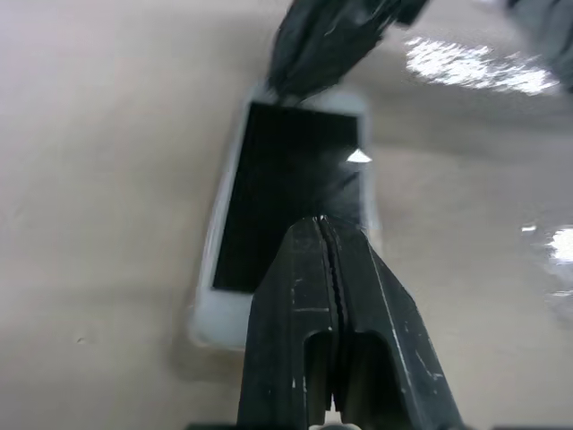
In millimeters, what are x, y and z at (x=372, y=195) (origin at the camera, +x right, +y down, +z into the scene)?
(37, -9, 150)

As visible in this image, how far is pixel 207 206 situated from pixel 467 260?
4.11 inches

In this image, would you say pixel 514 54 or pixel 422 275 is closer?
pixel 422 275

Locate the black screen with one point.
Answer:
(286,161)

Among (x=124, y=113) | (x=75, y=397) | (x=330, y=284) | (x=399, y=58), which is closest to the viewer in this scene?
(x=330, y=284)

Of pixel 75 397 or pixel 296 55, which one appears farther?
pixel 296 55

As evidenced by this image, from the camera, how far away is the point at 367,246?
2.93 inches

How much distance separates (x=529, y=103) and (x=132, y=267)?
0.23 m

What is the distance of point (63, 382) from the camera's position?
10.0 centimetres

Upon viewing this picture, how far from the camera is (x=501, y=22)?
0.26 metres

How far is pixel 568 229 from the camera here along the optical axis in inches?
5.93

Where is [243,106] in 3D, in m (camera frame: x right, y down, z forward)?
(-0.021, -0.054, 0.174)

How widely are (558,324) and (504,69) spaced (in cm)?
16.7

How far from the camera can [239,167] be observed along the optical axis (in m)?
0.15

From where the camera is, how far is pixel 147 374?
4.08 inches

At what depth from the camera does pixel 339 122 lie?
0.17 metres

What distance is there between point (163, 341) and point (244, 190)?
0.06 m

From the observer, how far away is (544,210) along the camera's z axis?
15.6cm
